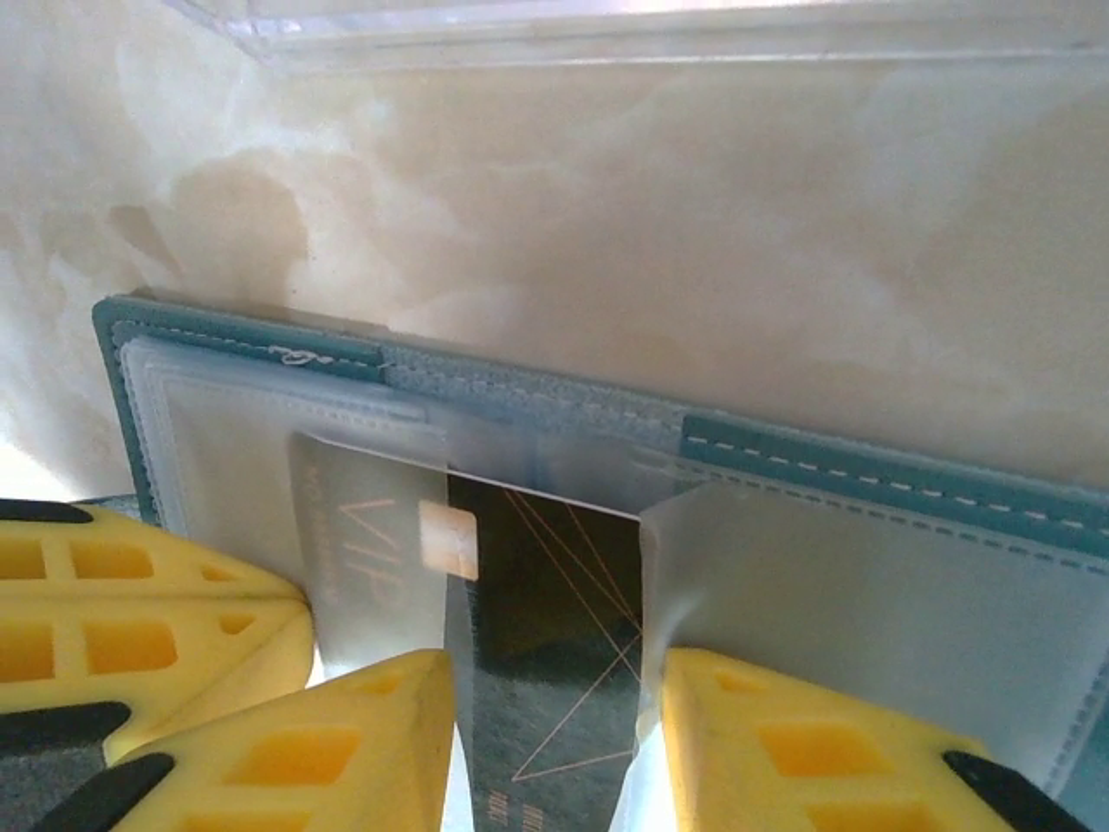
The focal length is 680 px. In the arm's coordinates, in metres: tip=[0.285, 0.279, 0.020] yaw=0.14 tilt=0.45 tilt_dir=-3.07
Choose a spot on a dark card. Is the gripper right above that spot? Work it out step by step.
Dark card: pixel (546, 590)
Spot straight below the gripper: (566, 670)
Offset right in the picture ~ -0.003 m
Offset up in the picture ~ 0.013 m
Picture right, in the arm's axes = (cos(yaw), sin(yaw)) = (cos(0.14), sin(0.14)) = (0.990, 0.140)
Picture up, in the arm's axes = (-sin(yaw), cos(yaw)) = (-0.140, 0.990)
Move = offset right * picture right + offset up * picture up = -0.003 * (0.990, 0.140) + 0.013 * (-0.140, 0.990) = (-0.005, 0.012) m
Target = tip + move = (0.285, 0.279) + (-0.005, 0.012) = (0.280, 0.291) m
Distance to move = sqrt((-0.005)**2 + 0.012**2) = 0.013 m
Lined up (within 0.02 m)? 0.013 < 0.02, so yes
